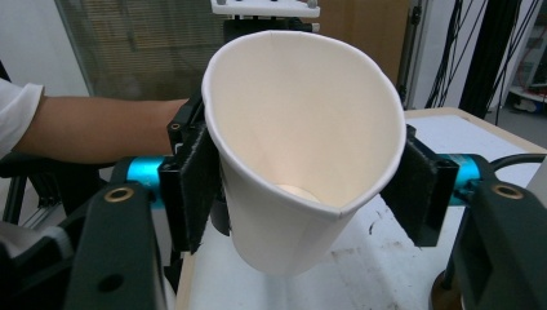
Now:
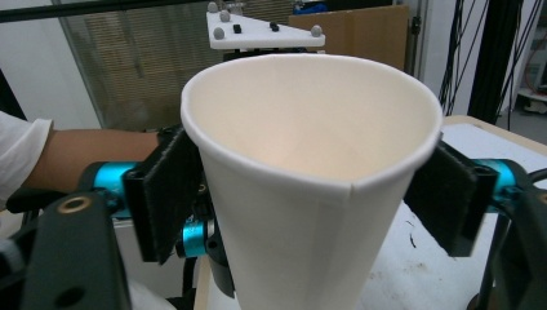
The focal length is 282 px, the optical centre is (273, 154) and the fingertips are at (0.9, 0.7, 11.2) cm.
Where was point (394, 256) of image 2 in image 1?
[373, 234]
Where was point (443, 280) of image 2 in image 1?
[416, 257]
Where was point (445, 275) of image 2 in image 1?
[419, 253]
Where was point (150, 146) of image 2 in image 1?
[146, 113]
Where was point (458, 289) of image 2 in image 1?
[429, 266]
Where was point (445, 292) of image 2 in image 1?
[417, 268]
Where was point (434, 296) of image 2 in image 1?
[406, 271]
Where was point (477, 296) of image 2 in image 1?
[444, 272]
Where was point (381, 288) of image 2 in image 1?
[358, 262]
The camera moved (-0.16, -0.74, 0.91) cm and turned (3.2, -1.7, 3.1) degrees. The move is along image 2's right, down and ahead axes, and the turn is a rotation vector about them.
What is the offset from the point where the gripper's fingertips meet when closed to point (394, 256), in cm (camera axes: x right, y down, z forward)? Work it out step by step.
In image 1: (373, 234)
Lens distortion: small
Corrected for the turn = (373, 234) rotated by (-3.2, 1.7, -3.1) degrees = (389, 246)
Shift in y = 246 - 256 = -10 px
Pixels from centre = 246 - 154 = 92 px
Depth = (focal length · move down - pixels from centre · move ahead) / shift = (282 · (-0.74) - 92 · 0.91) / (-10) = (-208.68 - 83.72) / (-10) = -292.4 / (-10) = 29.2 cm
Right of the camera ≈ 12.7 cm
Down from the camera ≈ 10.7 cm
From the fingertips = (right, down, depth) - fingertips = (12.7, 10.7, 29.2) - (0.9, 0.7, 11.2) = (11.8, 10.0, 18.0) cm
Between the fingers? no
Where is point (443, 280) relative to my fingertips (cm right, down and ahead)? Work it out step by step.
In image 1: (416, 257)
Lens distortion: small, but the shift is too small to rely on once the turn is undone
Depth ≈ 25.5 cm
Right of the camera ≈ 15.6 cm
Down from the camera ≈ 11.6 cm
From the fingertips = (right, down, depth) - fingertips = (15.6, 11.6, 25.5) - (0.9, 0.7, 11.2) = (14.7, 10.9, 14.3) cm
Between the fingers? no
